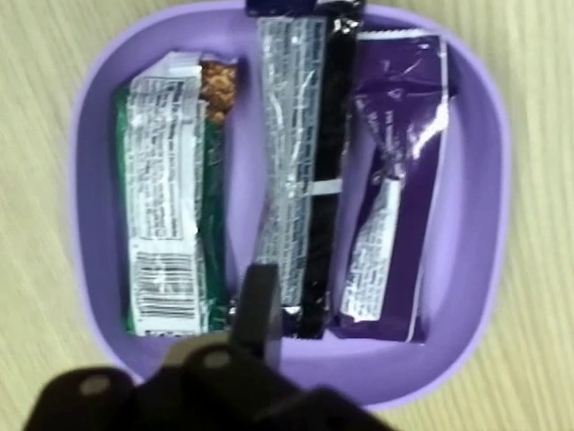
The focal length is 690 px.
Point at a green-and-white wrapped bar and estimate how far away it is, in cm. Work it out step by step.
Pixel: (161, 190)
Edge pixels: (166, 335), (176, 52)
Span in pixels = sqrt((176 - 166)**2 + (335 - 52)**2) = 283 px
Real span ~ 12.5 cm
Distance from the camera = focal length * real span / span in pixels = 690 * 12.5 / 283 = 30.5 cm
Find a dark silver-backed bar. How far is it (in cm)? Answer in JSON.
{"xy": [291, 113], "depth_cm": 26.9}
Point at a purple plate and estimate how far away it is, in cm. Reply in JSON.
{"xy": [367, 373], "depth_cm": 33.6}
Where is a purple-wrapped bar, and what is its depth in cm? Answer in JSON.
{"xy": [399, 113], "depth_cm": 27.2}
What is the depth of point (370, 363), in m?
0.340
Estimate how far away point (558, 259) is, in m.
0.333
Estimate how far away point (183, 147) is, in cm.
28.3
